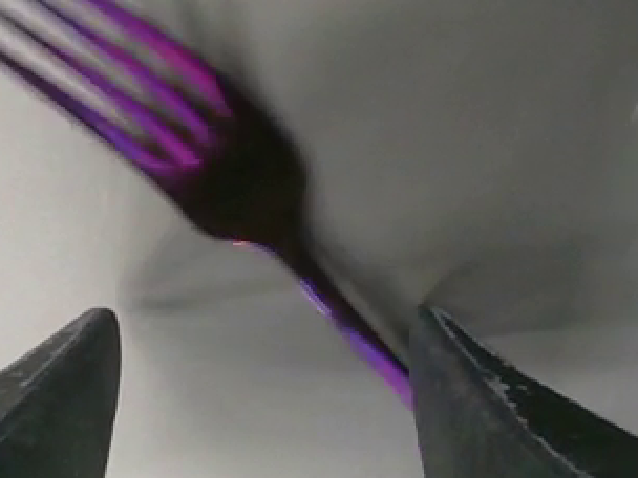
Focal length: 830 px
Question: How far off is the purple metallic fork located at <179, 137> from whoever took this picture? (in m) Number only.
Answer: 0.137

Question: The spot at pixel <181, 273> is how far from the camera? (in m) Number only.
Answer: 0.150

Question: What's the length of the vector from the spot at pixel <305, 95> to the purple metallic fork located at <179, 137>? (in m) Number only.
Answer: 0.023

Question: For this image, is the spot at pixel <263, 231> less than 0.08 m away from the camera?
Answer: Nope

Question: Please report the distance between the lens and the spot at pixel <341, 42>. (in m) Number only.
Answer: 0.128

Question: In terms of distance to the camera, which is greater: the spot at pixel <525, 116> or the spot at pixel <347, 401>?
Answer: spot at pixel <347, 401>

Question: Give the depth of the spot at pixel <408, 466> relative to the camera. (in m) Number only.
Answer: 0.168

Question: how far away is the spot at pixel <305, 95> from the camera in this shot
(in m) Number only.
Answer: 0.132

